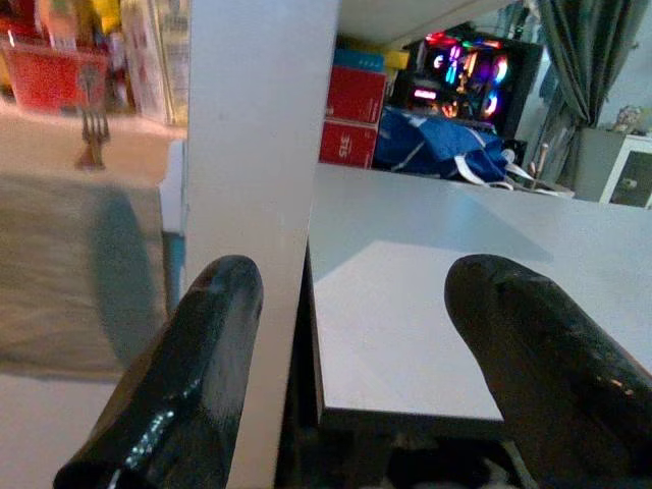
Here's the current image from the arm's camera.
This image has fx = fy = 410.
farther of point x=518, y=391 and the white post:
The white post
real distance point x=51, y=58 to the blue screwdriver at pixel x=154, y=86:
Not found
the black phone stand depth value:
Not in the image
